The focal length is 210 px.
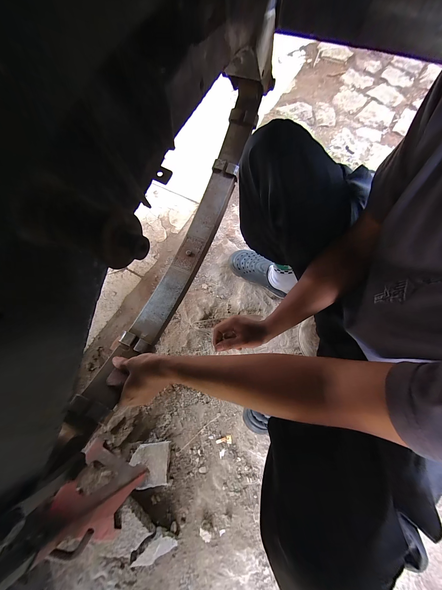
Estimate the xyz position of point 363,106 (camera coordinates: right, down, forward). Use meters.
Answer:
(0.708, -0.936, 1.029)

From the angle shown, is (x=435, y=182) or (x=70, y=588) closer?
(x=435, y=182)

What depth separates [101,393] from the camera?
37.4cm

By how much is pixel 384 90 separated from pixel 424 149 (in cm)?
138.1

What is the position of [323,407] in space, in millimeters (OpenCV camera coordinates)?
(116, 128, 235)

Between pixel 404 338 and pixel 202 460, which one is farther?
pixel 202 460

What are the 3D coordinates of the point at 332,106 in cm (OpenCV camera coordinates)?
(56.4, -95.3, 104.6)

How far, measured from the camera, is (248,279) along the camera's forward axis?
73.5cm

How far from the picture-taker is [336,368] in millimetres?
246

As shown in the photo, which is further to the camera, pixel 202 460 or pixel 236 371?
pixel 202 460

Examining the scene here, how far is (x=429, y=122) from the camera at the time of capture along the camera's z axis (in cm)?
20.8

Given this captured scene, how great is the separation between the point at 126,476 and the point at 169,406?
7.08 inches

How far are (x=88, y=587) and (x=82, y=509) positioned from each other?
301mm

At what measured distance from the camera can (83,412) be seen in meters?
0.360

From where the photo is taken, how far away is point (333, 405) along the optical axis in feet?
0.754

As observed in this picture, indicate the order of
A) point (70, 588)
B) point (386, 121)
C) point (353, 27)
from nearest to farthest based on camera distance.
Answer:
1. point (353, 27)
2. point (70, 588)
3. point (386, 121)

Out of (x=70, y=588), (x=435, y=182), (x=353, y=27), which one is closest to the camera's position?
(x=435, y=182)

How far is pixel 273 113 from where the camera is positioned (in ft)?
3.491

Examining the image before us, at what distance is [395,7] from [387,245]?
1.675ft

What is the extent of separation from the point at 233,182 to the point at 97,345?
661 millimetres

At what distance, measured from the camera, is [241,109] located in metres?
0.532

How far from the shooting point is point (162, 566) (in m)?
0.534

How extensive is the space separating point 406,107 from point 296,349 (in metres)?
1.301
